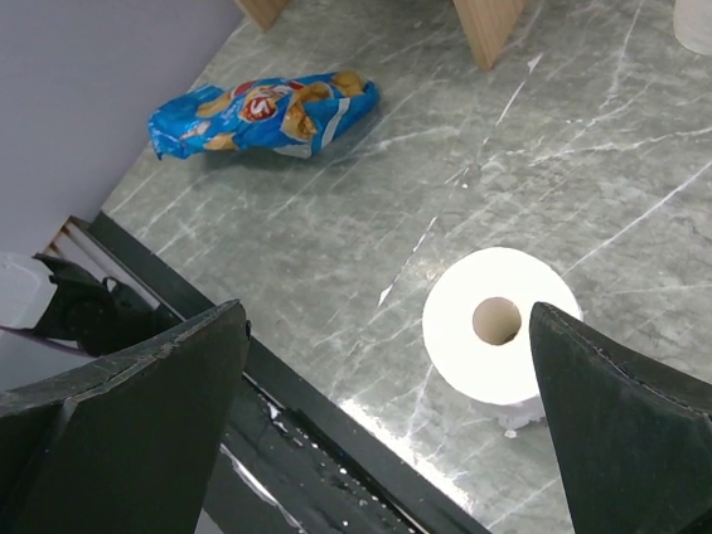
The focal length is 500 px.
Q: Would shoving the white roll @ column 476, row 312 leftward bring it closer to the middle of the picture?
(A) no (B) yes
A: (B)
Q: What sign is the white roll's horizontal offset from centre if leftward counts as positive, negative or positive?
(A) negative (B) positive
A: (A)
